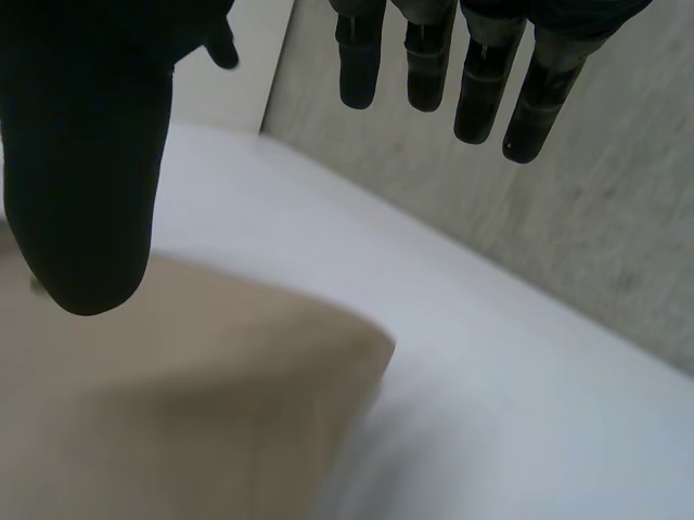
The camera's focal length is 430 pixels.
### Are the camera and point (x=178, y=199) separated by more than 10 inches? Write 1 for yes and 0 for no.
1

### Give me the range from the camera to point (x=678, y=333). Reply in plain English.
The depth of point (x=678, y=333) is 21.7 inches.

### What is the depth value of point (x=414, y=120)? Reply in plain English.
As far as I can tell, point (x=414, y=120) is 29.8 inches from the camera.

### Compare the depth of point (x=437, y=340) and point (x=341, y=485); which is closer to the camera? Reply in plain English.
Depth-wise, of point (x=437, y=340) and point (x=341, y=485), the nearer is point (x=341, y=485).

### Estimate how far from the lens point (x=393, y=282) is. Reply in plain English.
The picture puts point (x=393, y=282) at a depth of 18.9 inches.

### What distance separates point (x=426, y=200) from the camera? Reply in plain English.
The distance between the lens and point (x=426, y=200) is 29.9 inches.

